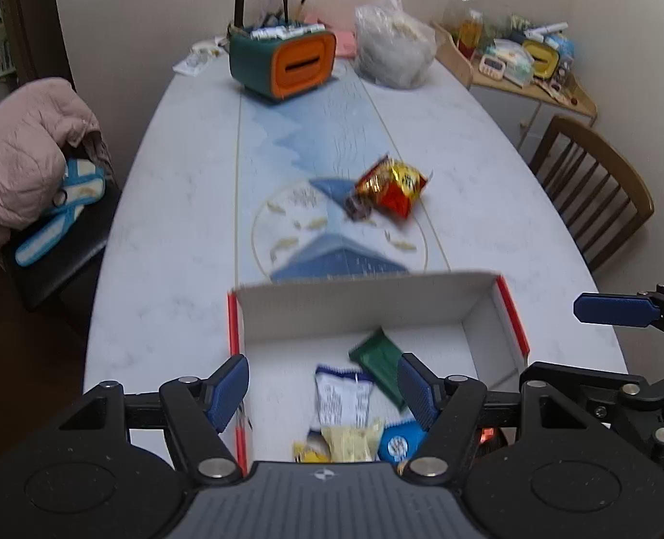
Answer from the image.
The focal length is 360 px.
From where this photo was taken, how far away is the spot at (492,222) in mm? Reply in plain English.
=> The scene depth at the spot at (492,222) is 572 millimeters.
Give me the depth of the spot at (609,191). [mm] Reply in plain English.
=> From where the picture was taken, the spot at (609,191) is about 907 millimeters away.
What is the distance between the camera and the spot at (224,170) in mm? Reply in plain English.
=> The photo places the spot at (224,170) at a depth of 563 millimeters.
